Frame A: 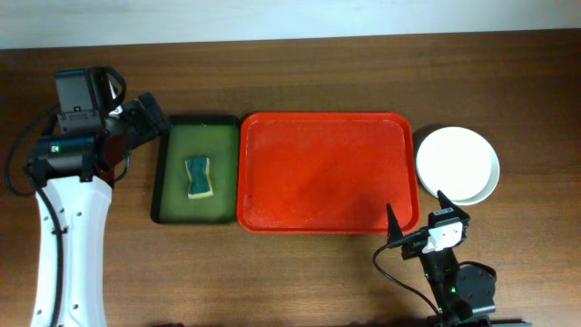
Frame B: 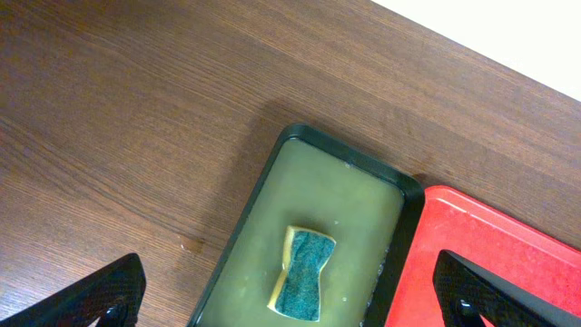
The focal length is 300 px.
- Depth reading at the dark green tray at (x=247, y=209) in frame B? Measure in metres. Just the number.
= 0.332
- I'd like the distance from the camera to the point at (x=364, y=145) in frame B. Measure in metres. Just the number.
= 0.394
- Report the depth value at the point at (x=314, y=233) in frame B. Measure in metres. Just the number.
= 0.332
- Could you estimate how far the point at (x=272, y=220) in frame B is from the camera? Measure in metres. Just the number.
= 0.350
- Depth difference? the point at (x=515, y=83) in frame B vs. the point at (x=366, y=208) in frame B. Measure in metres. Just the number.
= 0.086
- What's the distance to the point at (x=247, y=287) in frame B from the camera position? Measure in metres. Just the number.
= 0.330
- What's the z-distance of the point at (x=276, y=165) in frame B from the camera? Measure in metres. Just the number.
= 0.365
